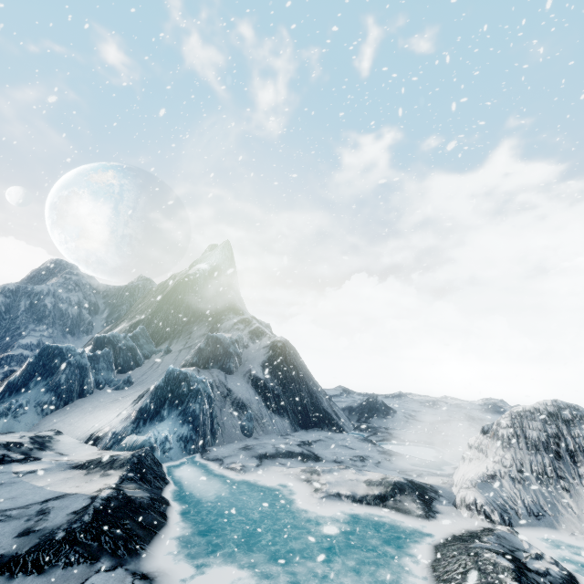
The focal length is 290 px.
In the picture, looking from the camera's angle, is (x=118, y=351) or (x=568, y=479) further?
(x=118, y=351)

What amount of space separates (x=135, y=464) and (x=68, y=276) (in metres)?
80.7

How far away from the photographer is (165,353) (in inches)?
1565

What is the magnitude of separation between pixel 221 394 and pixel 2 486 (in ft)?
56.4

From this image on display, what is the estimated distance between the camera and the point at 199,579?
851 centimetres

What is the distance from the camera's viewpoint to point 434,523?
12516 mm

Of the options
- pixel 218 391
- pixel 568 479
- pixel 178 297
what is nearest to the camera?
pixel 568 479

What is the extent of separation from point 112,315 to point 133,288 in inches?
347

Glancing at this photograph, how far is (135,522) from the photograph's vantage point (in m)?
10.6

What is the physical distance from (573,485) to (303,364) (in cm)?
2808

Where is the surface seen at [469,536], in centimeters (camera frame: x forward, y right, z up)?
(1113, 677, -931)

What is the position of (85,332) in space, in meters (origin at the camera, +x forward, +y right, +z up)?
(66.75, -47.25, -9.28)

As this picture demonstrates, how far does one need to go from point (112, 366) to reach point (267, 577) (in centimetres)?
3259

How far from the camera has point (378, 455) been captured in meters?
22.9

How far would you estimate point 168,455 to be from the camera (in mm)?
19469

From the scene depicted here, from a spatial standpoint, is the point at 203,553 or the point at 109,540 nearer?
the point at 109,540

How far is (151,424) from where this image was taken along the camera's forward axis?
22172 millimetres

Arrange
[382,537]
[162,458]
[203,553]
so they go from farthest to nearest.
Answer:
[162,458]
[382,537]
[203,553]

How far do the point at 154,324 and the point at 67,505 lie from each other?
36.8m

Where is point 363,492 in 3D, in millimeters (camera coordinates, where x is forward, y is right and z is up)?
(14859, 3645, -10193)

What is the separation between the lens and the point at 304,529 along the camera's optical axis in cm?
1184

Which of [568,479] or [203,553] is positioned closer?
[203,553]

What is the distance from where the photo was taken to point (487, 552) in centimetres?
885
